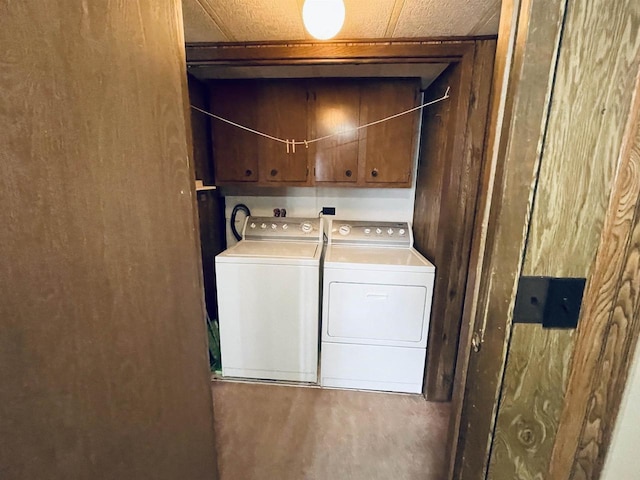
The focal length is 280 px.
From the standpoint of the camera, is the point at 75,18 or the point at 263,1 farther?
the point at 263,1

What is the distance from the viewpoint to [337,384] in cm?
207

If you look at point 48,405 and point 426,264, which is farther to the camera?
point 426,264

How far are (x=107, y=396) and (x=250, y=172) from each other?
1896 millimetres

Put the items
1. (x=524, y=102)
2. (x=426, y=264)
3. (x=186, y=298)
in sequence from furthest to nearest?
1. (x=426, y=264)
2. (x=186, y=298)
3. (x=524, y=102)

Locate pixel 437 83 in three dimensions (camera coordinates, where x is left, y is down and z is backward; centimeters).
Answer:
(-83, -110, -200)

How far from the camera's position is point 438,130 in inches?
75.8

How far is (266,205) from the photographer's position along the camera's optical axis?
8.59 feet

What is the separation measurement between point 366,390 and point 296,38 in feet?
7.63

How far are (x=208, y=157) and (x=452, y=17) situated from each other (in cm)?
180

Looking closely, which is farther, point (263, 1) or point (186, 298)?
point (263, 1)

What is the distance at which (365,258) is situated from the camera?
2031 mm

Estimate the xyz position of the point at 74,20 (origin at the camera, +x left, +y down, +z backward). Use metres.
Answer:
(0.43, -0.38, -0.50)

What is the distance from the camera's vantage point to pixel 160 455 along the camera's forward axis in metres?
0.78

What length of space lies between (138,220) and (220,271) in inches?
54.2

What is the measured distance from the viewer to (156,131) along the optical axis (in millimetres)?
706

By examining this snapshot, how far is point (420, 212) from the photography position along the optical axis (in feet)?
7.59

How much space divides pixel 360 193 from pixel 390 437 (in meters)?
1.81

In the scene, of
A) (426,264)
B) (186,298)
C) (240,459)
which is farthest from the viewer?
(426,264)

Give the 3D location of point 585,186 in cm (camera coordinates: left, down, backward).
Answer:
(-58, -12, -62)

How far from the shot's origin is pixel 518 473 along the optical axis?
763 millimetres

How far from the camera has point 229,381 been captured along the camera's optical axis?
213 cm

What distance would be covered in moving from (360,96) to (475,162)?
978mm
